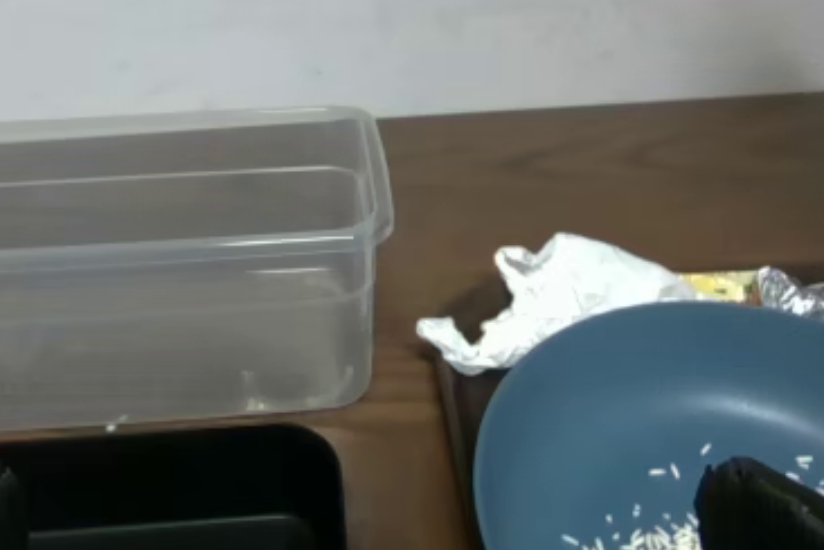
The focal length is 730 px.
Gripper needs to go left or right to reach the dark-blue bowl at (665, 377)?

right

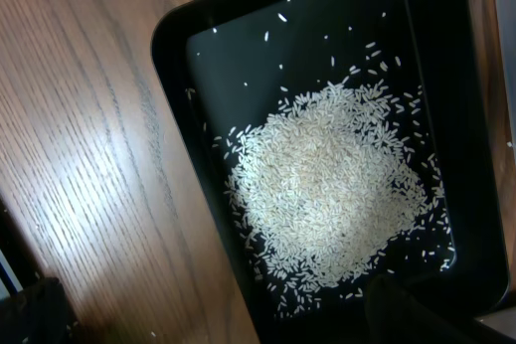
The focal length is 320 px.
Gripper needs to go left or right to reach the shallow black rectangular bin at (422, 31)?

right

